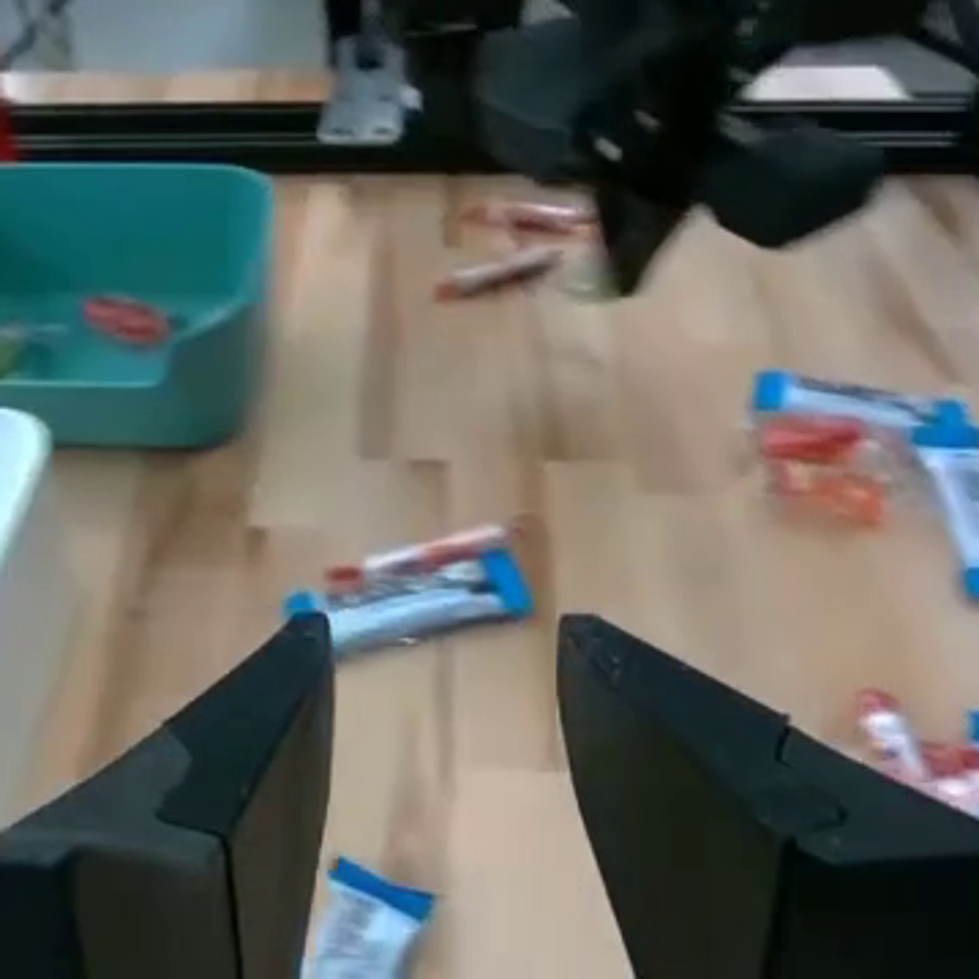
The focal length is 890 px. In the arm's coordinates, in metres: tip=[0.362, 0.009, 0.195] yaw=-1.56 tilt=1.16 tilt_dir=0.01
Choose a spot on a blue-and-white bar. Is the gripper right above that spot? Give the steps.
Blue-and-white bar: pixel (415, 598)
Where the gripper would land: below the picture
Error right in the picture ≈ 0.005 m
Error up in the picture ≈ 0.156 m
Picture right, in the arm's axes = (cos(yaw), sin(yaw)) = (cos(-1.56), sin(-1.56)) = (0.011, -1.000)
Picture up, in the arm's axes = (-sin(yaw), cos(yaw)) = (1.000, 0.011)
Move = error right × picture right + error up × picture up = 0.005 × (0.011, -1.000) + 0.156 × (1.000, 0.011) = (0.156, -0.003) m
New position = tip + move = (0.362, 0.009) + (0.156, -0.003) = (0.518, 0.006) m
Distance to move = √(0.156² + (-0.003)²) = 0.156 m
Lined up (within 0.02 m)? 0.156 ≥ 0.02, so no
